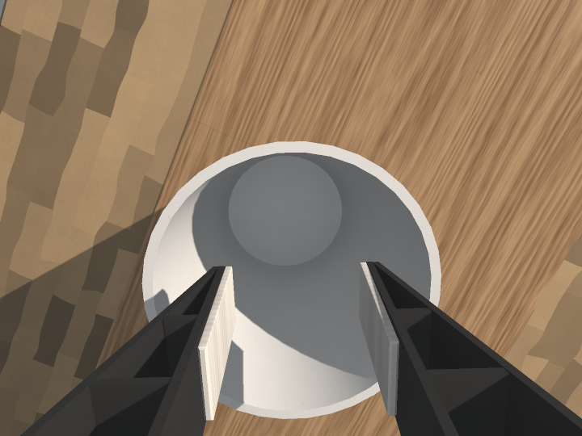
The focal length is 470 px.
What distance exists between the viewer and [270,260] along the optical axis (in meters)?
0.23

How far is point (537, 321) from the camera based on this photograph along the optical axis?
0.838 ft

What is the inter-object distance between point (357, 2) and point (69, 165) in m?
0.15

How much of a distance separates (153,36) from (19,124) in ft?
0.25

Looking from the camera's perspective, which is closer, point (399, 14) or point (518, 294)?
point (399, 14)

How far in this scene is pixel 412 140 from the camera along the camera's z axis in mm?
227

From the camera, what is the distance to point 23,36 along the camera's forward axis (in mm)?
209

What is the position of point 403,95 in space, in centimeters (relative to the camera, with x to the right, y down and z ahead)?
(5.3, -5.8, 22.1)

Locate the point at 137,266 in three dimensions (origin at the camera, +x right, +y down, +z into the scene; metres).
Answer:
(-0.078, 0.025, 0.238)

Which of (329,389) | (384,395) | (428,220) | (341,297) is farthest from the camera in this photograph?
(428,220)

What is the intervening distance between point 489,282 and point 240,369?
0.15 meters

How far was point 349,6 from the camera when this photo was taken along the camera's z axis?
0.21 m

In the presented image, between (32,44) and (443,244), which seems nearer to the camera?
(32,44)

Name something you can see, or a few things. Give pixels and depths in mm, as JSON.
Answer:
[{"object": "cup", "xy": [292, 268], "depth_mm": 234}]

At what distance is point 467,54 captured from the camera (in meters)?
0.22

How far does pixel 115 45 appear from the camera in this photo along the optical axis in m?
0.21

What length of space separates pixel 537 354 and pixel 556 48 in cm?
16.1

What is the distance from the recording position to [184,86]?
0.713ft
